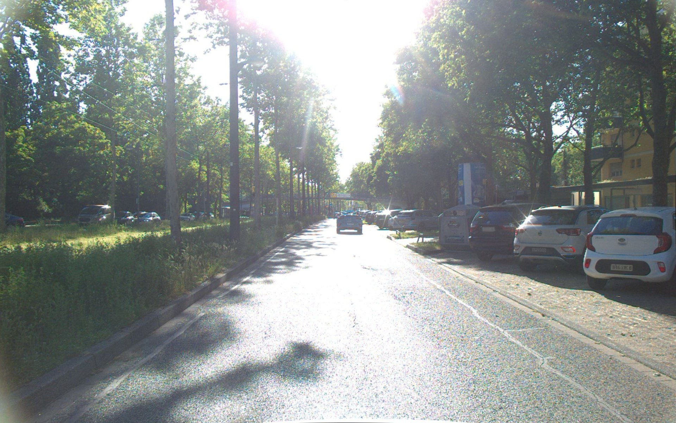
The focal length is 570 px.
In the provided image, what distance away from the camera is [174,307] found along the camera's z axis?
8.19 meters

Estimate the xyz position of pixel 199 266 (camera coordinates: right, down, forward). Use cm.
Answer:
(-294, 113, 1156)

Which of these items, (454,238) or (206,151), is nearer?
(454,238)

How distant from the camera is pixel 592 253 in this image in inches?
420

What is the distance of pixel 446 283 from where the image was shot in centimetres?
1249

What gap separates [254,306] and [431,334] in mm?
3231

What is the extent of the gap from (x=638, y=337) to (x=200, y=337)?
5.41 metres

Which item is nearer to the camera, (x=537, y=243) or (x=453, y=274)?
(x=537, y=243)

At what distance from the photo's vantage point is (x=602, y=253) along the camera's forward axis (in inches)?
414

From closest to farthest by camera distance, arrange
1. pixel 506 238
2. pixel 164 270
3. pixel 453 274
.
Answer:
pixel 164 270
pixel 453 274
pixel 506 238

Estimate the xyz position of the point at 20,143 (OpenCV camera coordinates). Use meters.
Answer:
(-24.76, -4.66, 43.56)

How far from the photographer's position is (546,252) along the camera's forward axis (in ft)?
42.9

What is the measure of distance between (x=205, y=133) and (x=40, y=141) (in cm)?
1571

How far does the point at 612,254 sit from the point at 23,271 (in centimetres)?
939

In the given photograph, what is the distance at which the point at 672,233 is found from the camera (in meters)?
9.85

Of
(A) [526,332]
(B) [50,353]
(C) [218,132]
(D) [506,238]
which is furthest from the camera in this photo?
(C) [218,132]

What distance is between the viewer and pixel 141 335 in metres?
6.71

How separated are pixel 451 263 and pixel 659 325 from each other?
936cm

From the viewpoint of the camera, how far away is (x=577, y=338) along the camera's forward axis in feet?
23.4

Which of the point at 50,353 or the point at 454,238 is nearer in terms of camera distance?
the point at 50,353

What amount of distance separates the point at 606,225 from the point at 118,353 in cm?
876

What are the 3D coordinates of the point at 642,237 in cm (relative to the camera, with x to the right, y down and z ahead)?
(525, 48, 998)

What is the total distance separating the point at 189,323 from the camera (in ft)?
25.6
